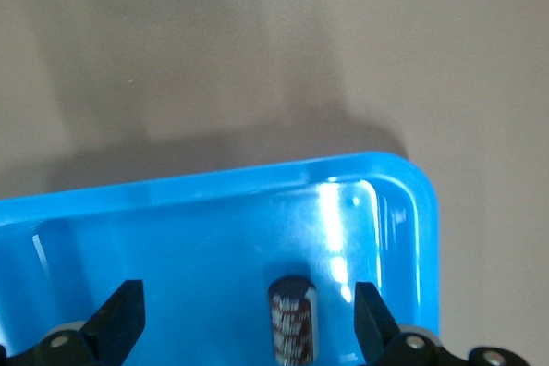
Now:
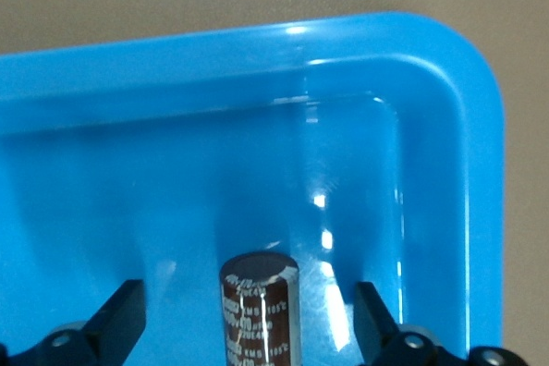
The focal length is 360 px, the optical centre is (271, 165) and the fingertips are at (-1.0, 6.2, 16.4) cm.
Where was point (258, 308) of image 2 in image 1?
[293, 315]
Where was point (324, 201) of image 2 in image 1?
[331, 244]
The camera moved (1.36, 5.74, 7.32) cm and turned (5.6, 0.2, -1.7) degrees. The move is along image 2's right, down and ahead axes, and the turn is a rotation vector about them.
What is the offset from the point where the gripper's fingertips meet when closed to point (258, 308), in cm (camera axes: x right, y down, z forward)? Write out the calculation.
Match in image 1: (293, 315)
Lens distortion: small
With the camera's turn undone = (293, 315) rotated by (-5.6, -0.2, 1.7) degrees = (288, 359)
Parallax in y = 359 - 308 = 51 px
Pixels from centre = 359 - 165 = 194 px
Depth = (focal length * move down - pixels from centre * move ahead) / parallax = (360 * 5.74 - 194 * 7.32) / 51 = (2066.4 - 1420.08) / 51 = 646.32 / 51 = 12.7 cm
Right of the camera = (x - centre x) * depth / focal length = (258 - 271) * 12.7 / 360 = -0.5 cm
Down from the camera = (y - centre y) * depth / focal length = (308 - 165) * 12.7 / 360 = 5.0 cm
Offset = (right, down, depth) - fingertips = (-0.5, 5.0, 12.7) - (-1.0, 6.2, 16.4) = (0.5, -1.2, -3.7) cm
Is that point where the fingertips would close? maybe
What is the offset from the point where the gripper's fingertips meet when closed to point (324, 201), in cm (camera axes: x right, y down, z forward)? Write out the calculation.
Match in image 1: (331, 244)
Lens distortion: small
With the camera's turn undone = (331, 244) rotated by (-5.6, -0.2, 1.7) degrees = (328, 284)
Parallax in y = 284 - 201 = 83 px
Pixels from centre = 284 - 165 = 119 px
Depth = (focal length * move down - pixels from centre * move ahead) / parallax = (360 * 5.74 - 119 * 7.32) / 83 = (2066.4 - 871.08) / 83 = 1195.32 / 83 = 14.4 cm
Right of the camera = (x - centre x) * depth / focal length = (324 - 271) * 14.4 / 360 = 2.1 cm
Down from the camera = (y - centre y) * depth / focal length = (201 - 165) * 14.4 / 360 = 1.4 cm
Offset = (right, down, depth) - fingertips = (2.1, 1.4, 14.4) - (-1.0, 6.2, 16.4) = (3.1, -4.8, -2.0) cm
Is that point where the fingertips would close? no
